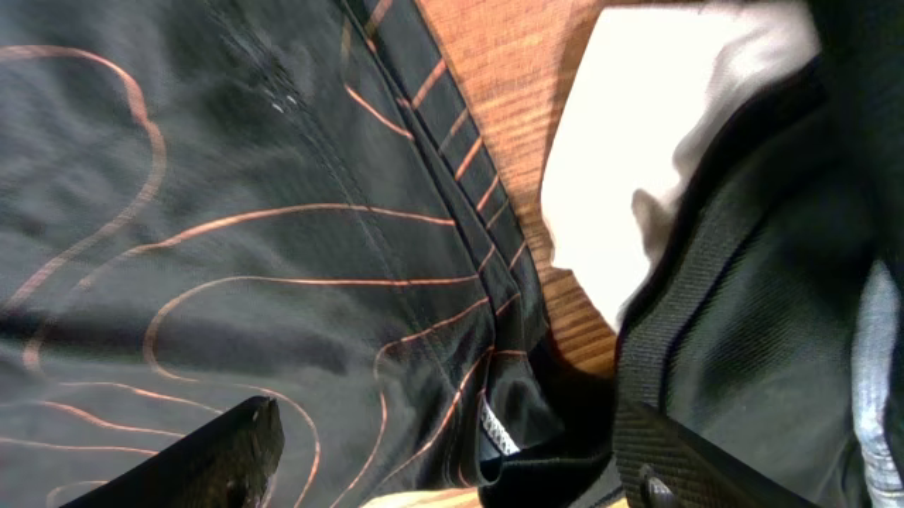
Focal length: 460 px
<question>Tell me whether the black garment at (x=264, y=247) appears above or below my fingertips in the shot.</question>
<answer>The black garment at (x=264, y=247) appears above the fingertips in the shot.</answer>
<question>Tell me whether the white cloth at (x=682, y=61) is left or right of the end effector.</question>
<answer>My answer: right.</answer>
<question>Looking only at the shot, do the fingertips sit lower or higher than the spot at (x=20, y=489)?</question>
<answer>In the shot, the fingertips appear higher than the spot at (x=20, y=489).</answer>
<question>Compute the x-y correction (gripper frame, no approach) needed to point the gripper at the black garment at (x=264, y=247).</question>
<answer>It's 4.2 cm to the left and 2.8 cm up.</answer>
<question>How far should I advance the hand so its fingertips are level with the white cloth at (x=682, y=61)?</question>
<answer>2.4 cm or so.</answer>
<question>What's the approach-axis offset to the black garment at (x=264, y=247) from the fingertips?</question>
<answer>About 2.5 cm.</answer>
